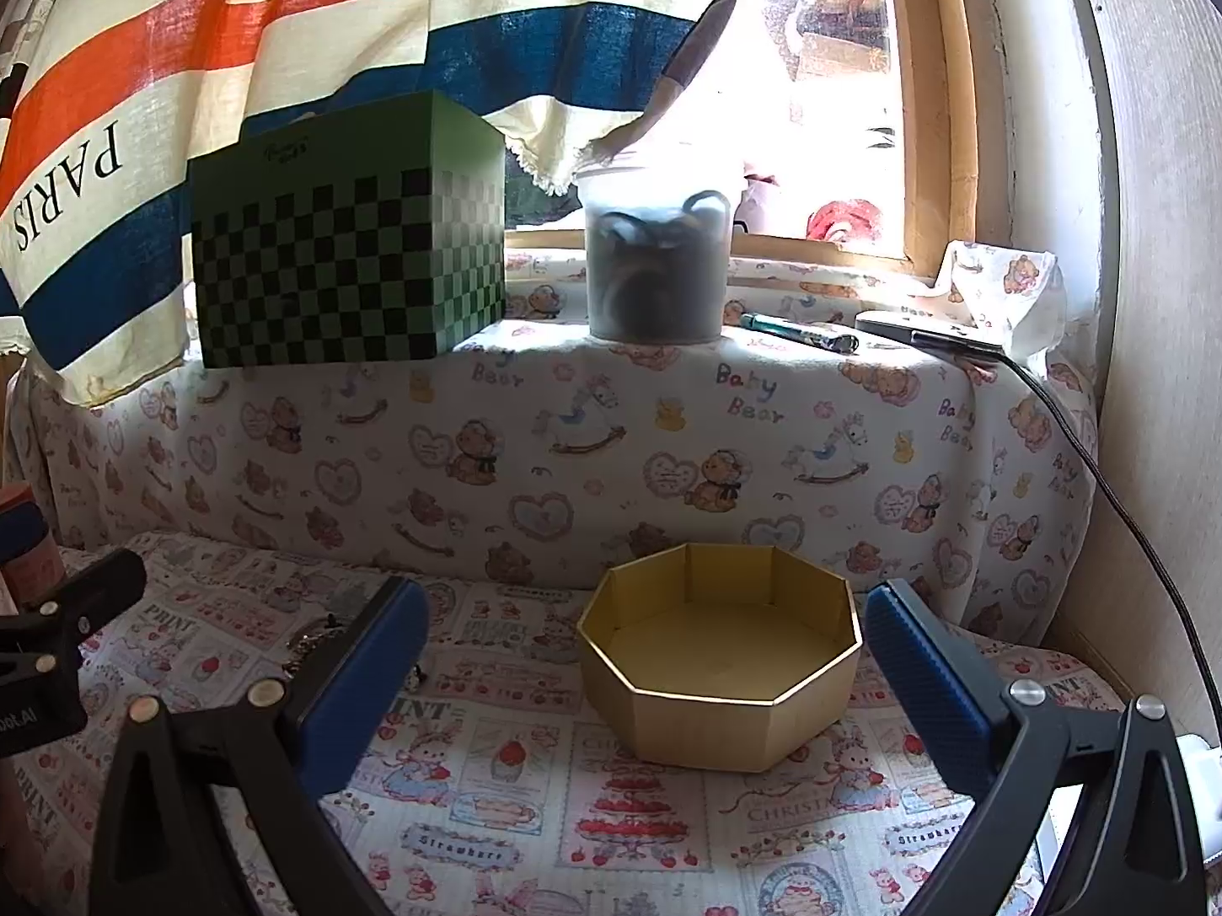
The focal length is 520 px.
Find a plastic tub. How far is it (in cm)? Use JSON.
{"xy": [659, 219], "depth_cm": 24.2}
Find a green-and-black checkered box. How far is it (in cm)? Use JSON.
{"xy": [345, 234], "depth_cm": 20.6}
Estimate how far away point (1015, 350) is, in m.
0.270
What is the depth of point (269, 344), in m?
0.225
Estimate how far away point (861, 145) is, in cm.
44.7
